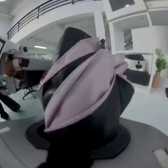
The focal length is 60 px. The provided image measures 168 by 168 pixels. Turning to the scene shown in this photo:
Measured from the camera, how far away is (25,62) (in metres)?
0.091

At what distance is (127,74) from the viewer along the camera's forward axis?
1.514 ft

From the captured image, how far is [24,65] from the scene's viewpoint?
0.302 ft

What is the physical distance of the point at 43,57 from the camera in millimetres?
1121

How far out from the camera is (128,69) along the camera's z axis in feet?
1.600

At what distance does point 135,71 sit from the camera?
422 mm
